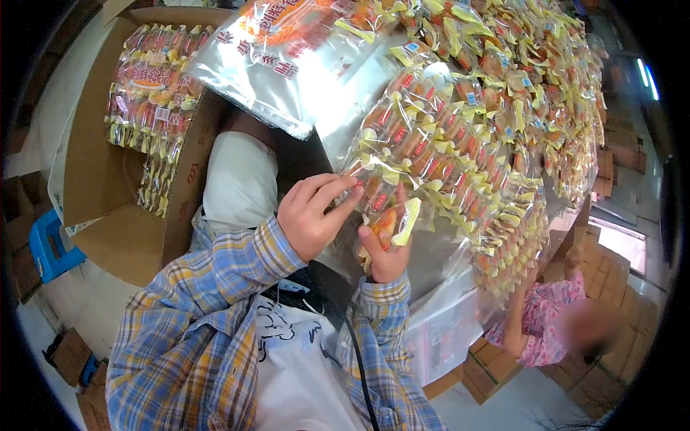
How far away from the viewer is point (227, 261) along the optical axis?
268 mm

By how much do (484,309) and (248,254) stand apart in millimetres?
779

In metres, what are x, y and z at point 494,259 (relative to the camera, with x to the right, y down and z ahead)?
(0.382, 0.115, 0.443)

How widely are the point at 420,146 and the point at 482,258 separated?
34.4cm

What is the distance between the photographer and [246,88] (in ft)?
0.91

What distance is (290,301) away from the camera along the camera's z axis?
368mm

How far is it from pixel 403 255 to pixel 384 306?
8.5 cm

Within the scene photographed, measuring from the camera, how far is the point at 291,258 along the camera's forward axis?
0.931ft

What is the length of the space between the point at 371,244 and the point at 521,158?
530 mm

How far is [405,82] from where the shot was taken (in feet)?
0.91

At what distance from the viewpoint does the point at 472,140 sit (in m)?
0.34

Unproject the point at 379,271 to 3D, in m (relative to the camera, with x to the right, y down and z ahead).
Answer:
(0.054, 0.081, 0.295)

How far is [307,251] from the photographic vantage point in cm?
27.6

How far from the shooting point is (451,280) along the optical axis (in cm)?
47.4

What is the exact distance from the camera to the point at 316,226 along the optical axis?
10.19 inches

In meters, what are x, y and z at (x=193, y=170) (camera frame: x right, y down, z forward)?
(-0.299, -0.087, 0.371)
